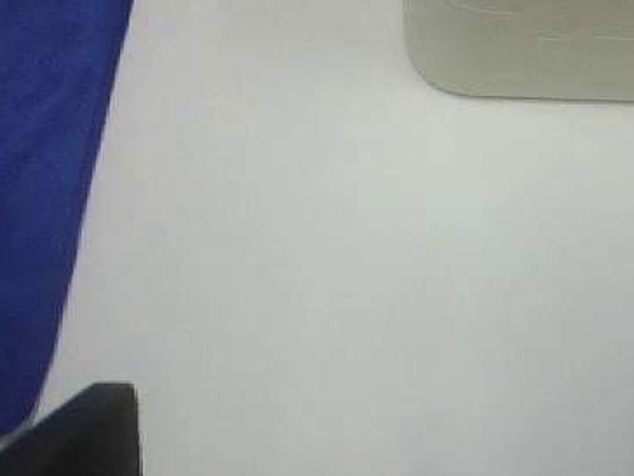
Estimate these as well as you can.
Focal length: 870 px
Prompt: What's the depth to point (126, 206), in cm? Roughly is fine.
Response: It's roughly 37cm from the lens.

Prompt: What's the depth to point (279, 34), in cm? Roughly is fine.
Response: It's roughly 42cm from the lens.

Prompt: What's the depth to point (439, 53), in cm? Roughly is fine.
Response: It's roughly 38cm from the lens.

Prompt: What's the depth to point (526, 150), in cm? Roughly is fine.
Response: It's roughly 39cm from the lens.

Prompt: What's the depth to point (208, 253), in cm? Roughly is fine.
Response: It's roughly 36cm from the lens.

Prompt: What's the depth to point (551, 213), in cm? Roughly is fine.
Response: It's roughly 38cm from the lens.

